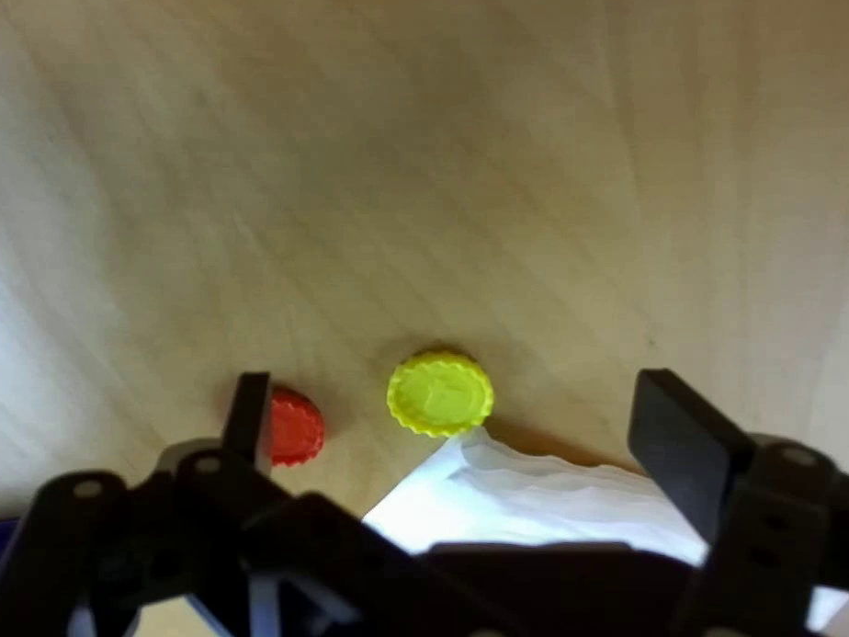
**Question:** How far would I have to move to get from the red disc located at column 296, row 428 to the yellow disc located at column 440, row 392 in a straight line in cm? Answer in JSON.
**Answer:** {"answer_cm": 5.0}

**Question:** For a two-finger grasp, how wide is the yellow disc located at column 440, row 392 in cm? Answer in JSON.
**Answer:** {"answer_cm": 3.2}

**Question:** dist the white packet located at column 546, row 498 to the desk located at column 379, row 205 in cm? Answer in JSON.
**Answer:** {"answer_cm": 10.7}

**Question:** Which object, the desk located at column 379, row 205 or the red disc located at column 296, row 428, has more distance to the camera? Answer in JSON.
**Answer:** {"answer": "red disc"}

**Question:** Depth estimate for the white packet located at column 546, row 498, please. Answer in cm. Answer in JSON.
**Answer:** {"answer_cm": 20.9}

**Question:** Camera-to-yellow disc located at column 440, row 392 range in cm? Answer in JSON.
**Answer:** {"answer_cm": 20.7}

